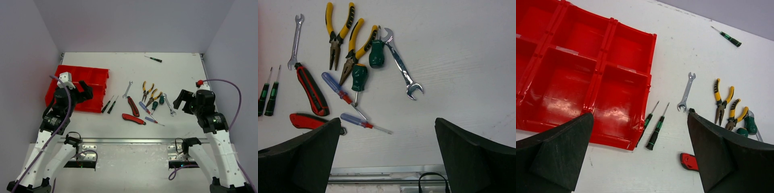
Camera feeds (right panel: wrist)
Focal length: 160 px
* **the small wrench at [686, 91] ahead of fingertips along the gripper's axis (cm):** 25
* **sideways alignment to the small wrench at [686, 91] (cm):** right 13
